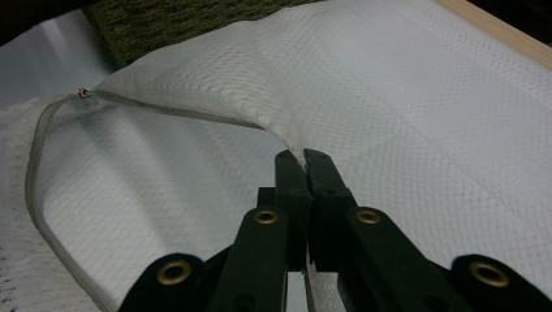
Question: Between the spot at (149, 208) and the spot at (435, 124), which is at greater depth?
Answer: the spot at (435, 124)

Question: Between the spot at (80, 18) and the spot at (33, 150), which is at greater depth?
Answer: the spot at (80, 18)

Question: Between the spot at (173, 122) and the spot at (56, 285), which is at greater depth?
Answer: the spot at (173, 122)

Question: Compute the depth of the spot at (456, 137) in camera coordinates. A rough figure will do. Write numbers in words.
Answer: twenty-four centimetres

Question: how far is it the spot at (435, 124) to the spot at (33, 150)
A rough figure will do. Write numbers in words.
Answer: thirty-three centimetres

